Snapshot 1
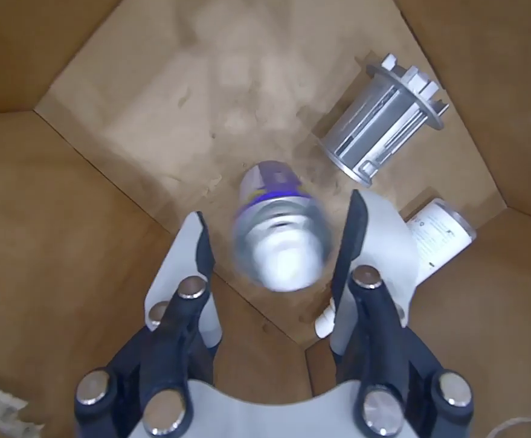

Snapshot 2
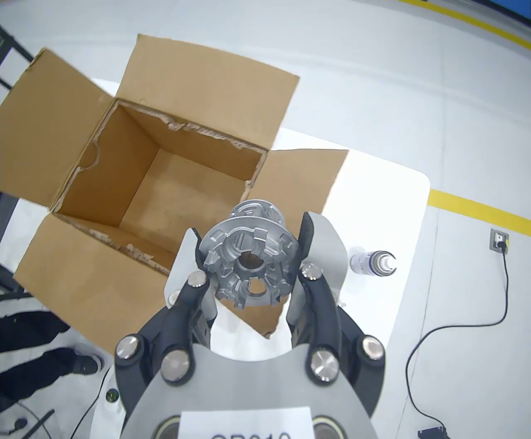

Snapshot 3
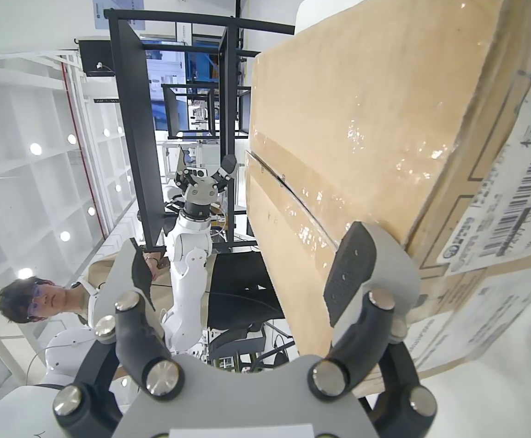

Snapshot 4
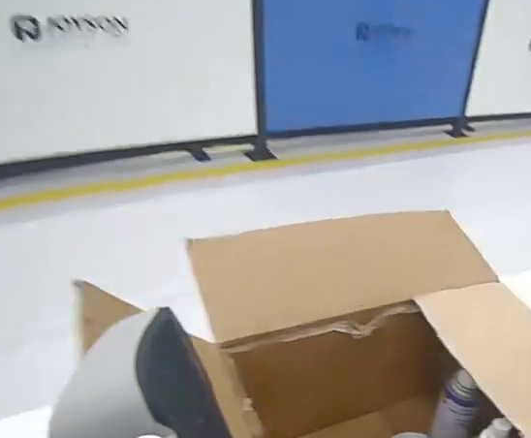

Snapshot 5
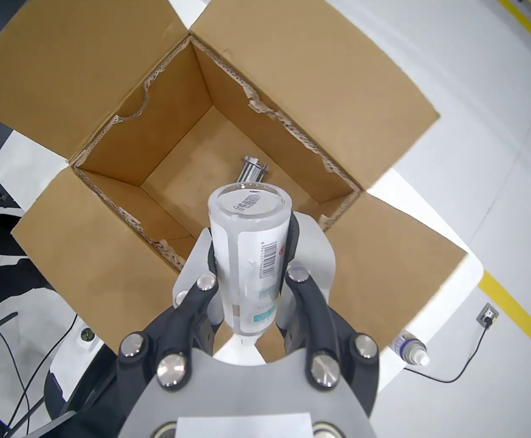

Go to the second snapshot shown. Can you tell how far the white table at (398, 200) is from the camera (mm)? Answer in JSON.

{"answer_mm": 441}

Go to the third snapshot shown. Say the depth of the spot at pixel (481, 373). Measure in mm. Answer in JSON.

{"answer_mm": 195}

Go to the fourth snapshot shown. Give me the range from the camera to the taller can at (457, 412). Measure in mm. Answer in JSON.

{"answer_mm": 410}

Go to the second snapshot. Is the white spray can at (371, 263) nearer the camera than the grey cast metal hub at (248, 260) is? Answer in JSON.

{"answer": false}

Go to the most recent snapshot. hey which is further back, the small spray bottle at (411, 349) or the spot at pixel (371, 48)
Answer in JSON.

{"answer": "small spray bottle at (411, 349)"}

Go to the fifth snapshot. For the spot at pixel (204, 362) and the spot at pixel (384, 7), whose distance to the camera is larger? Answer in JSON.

{"answer": "spot at pixel (384, 7)"}

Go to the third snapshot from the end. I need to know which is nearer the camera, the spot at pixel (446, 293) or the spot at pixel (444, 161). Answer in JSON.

{"answer": "spot at pixel (444, 161)"}

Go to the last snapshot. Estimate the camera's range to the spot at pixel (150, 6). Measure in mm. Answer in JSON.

{"answer_mm": 197}

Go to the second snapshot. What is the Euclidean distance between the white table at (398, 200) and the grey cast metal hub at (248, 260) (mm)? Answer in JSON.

{"answer_mm": 464}

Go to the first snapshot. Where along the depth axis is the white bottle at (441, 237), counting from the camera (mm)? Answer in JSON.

{"answer_mm": 198}

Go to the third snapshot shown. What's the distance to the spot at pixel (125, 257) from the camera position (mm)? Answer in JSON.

{"answer_mm": 97}

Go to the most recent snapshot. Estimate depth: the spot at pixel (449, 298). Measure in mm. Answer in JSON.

{"answer_mm": 430}

